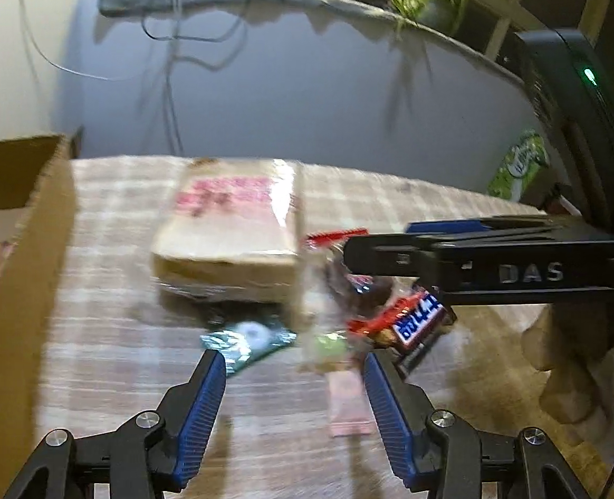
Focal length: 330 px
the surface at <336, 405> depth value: 15.3 cm.
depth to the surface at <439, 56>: 61.3 cm.
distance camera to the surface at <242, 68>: 57.5 cm.
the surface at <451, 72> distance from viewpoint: 64.4 cm.
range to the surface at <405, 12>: 50.4 cm.
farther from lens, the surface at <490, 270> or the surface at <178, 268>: The surface at <178, 268>.
